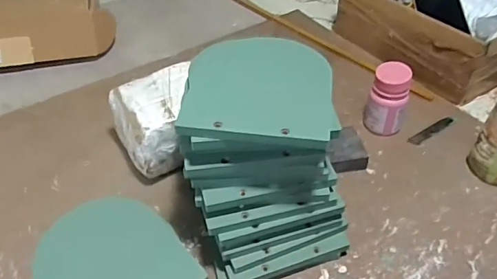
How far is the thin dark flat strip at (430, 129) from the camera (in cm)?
72.0
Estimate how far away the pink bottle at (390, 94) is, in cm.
68.7
